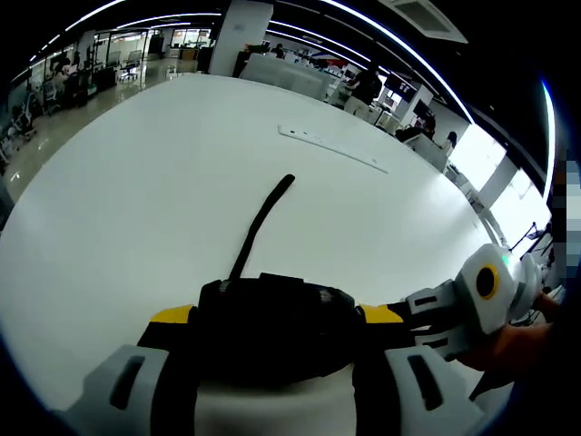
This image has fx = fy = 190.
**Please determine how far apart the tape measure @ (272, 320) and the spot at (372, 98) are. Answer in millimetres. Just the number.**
3120

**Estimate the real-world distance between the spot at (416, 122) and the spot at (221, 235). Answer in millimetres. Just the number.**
4192

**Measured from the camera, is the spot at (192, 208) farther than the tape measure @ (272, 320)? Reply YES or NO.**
YES

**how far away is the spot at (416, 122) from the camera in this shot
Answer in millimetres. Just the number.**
2705

